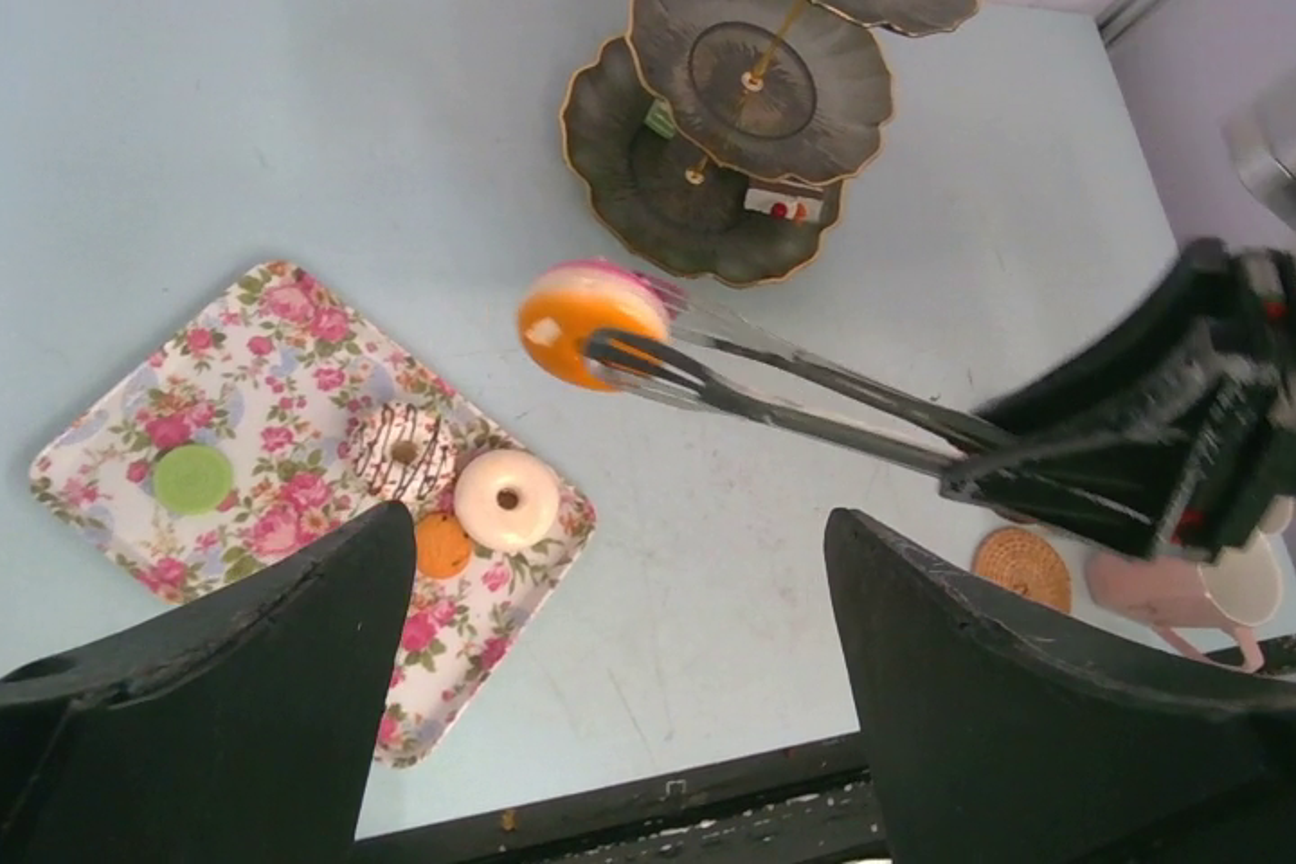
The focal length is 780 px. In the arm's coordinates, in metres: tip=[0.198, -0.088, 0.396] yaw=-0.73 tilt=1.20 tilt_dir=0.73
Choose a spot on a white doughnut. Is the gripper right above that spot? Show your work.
White doughnut: pixel (504, 486)
Going straight down, the gripper lands at: (459, 632)
Offset right in the picture ≈ 0.023 m
Offset up in the picture ≈ 0.094 m
Picture right, in the arm's axes = (cos(yaw), sin(yaw)) = (cos(-0.73), sin(-0.73)) = (0.745, -0.667)
Picture up, in the arm's axes = (-sin(yaw), cos(yaw)) = (0.667, 0.745)
Move = offset right · picture right + offset up · picture up = 0.023 · (0.745, -0.667) + 0.094 · (0.667, 0.745) = (0.080, 0.055) m
New position = tip + move = (0.198, -0.088) + (0.080, 0.055) = (0.278, -0.033) m
Distance to move = √(0.080² + 0.055²) = 0.097 m
Lined up (within 0.02 m)? 0.097 ≥ 0.02, so no
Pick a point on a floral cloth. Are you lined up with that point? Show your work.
Floral cloth: pixel (261, 386)
Going straight down, the gripper lands at: (459, 632)
Offset right in the picture ≈ -0.139 m
Offset up in the picture ≈ 0.159 m
Picture right, in the arm's axes = (cos(yaw), sin(yaw)) = (cos(-0.73), sin(-0.73)) = (0.745, -0.667)
Picture up, in the arm's axes = (-sin(yaw), cos(yaw)) = (0.667, 0.745)
Move = offset right · picture right + offset up · picture up = -0.139 · (0.745, -0.667) + 0.159 · (0.667, 0.745) = (0.002, 0.211) m
New position = tip + move = (0.198, -0.088) + (0.002, 0.211) = (0.200, 0.123) m
Distance to move = √(0.002² + 0.211²) = 0.211 m
Lined up (within 0.02 m)? 0.211 ≥ 0.02, so no
